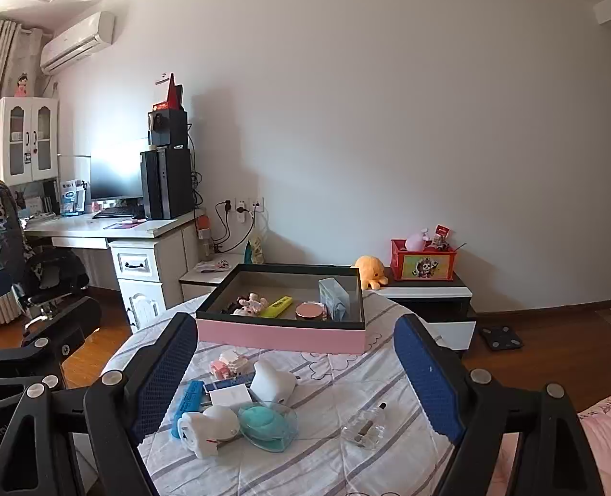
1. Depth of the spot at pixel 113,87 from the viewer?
~157.2 cm.
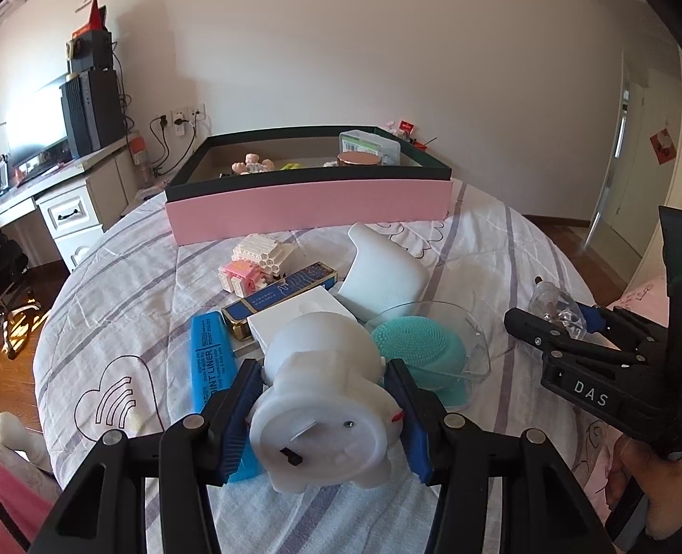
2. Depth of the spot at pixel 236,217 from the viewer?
~24.7 cm.
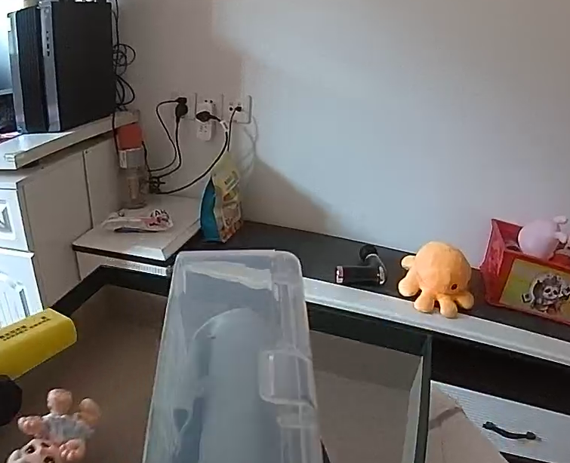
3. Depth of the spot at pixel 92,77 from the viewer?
~121.7 cm.
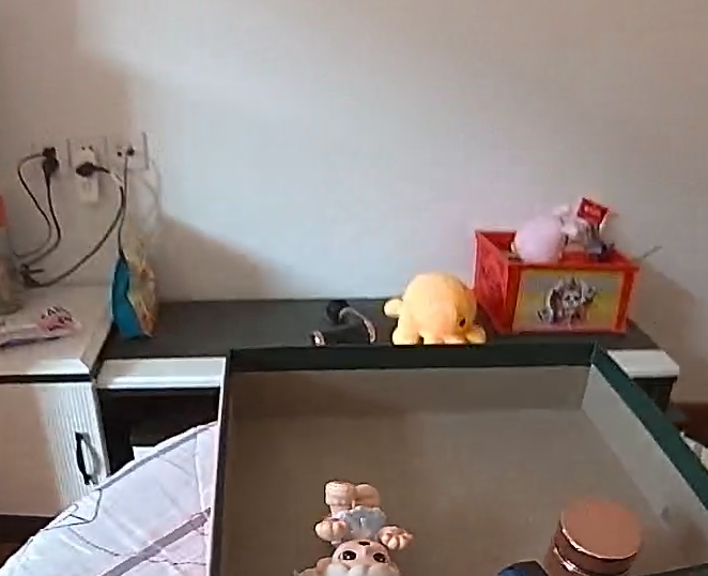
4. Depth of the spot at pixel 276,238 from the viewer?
~145.9 cm.
